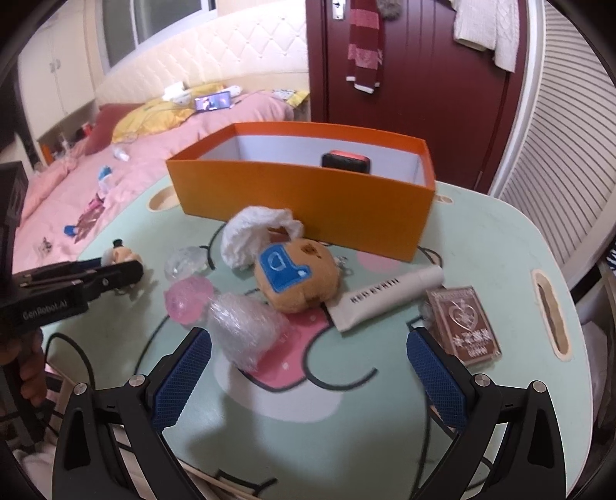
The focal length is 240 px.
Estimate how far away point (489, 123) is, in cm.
56.5
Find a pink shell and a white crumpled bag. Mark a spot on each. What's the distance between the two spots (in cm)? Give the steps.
Pink shell: pixel (189, 298), depth ~ 14.5 cm
White crumpled bag: pixel (254, 230), depth ~ 16.2 cm
Offset in the image plane ~ 6.3 cm
Depth offset = 16.2 - 14.5 = 1.7 cm
Straight-line distance = sqrt(offset in the image plane**2 + depth offset**2) = sqrt(6.3**2 + 1.7**2) = 6.5 cm
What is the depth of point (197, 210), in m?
0.23
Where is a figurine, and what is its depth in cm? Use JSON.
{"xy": [121, 252], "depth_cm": 15.8}
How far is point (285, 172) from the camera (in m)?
0.16
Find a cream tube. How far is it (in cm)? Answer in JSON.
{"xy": [385, 298], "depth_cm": 14.1}
